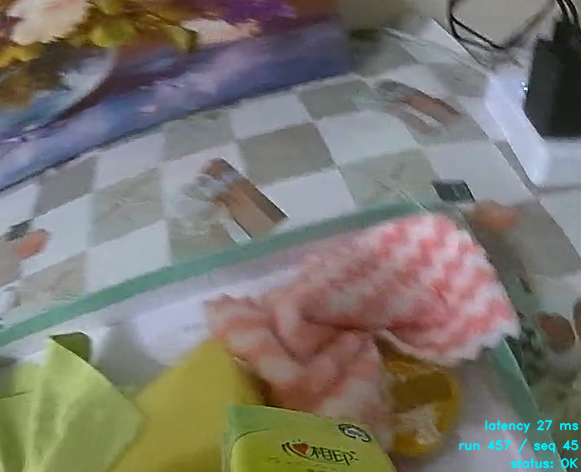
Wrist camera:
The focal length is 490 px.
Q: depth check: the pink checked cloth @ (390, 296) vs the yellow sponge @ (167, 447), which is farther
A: The pink checked cloth.
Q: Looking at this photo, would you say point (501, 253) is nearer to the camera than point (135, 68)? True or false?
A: True.
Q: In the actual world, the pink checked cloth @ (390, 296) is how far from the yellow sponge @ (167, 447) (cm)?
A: 12.2 centimeters.
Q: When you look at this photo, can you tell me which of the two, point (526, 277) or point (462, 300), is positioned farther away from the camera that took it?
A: Point (526, 277).
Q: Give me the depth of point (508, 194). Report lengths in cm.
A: 31.3 centimeters.
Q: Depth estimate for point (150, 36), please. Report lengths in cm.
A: 40.1 centimeters.
